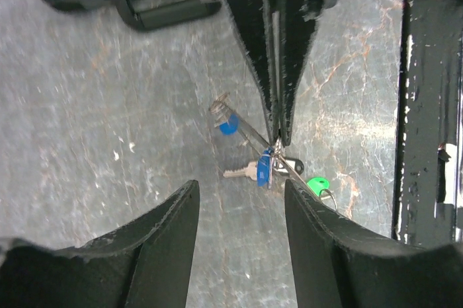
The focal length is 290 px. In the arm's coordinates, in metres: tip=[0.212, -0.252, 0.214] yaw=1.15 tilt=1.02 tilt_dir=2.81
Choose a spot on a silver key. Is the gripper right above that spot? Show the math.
Silver key: at (249, 172)
Where the gripper would land: (266, 187)
Gap right in the picture ≈ -0.020 m
Gap up in the picture ≈ 0.018 m
Picture right, in the arm's axes = (cos(yaw), sin(yaw)) = (cos(1.15), sin(1.15)) = (0.408, 0.913)
Picture up, in the arm's axes = (-sin(yaw), cos(yaw)) = (-0.913, 0.408)
Move = gap right × picture right + gap up × picture up = -0.020 × (0.408, 0.913) + 0.018 × (-0.913, 0.408) = (-0.025, -0.011) m
Target = tip + move = (0.212, -0.252) + (-0.025, -0.011) = (0.187, -0.263) m
Distance to move = √((-0.025)² + (-0.011)²) = 0.027 m
Lined up (within 0.02 m)? 0.027 ≥ 0.02, so no
